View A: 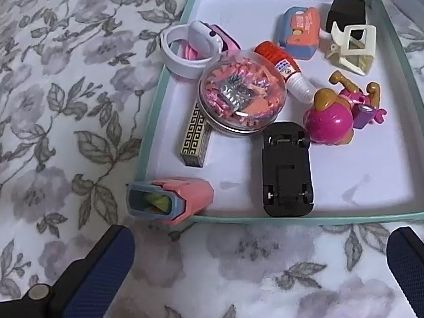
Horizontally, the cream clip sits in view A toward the right.
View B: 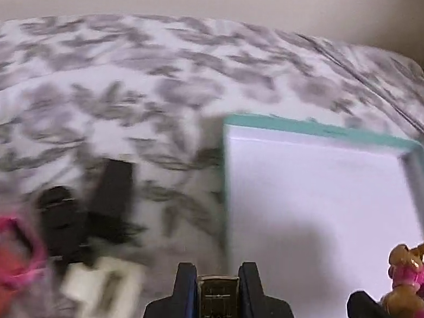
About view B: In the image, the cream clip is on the left.
